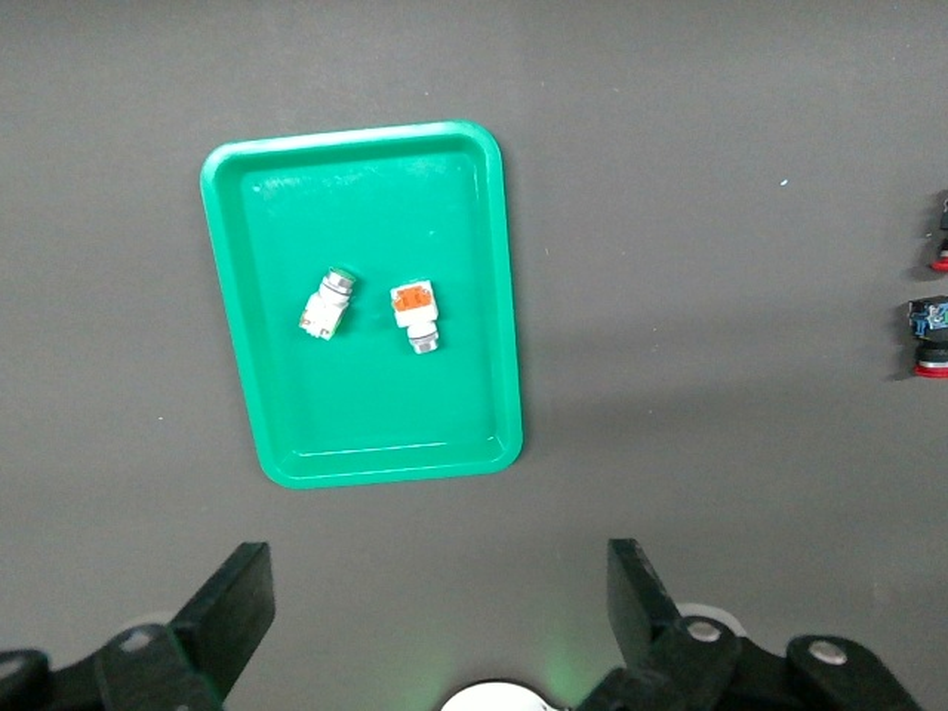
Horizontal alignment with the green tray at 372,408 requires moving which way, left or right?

Left.

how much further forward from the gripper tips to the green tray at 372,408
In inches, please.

16.6 inches.

